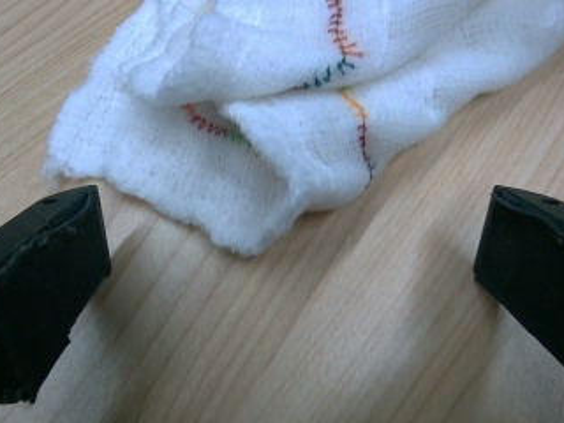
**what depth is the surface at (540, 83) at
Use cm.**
12.3 centimeters.

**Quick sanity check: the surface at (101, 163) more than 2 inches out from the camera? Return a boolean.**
True

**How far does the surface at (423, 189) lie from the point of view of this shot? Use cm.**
10.7 centimeters.

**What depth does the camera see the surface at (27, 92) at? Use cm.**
11.3 centimeters.

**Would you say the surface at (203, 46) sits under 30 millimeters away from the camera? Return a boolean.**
False

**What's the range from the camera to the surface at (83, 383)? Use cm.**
8.4 centimeters.

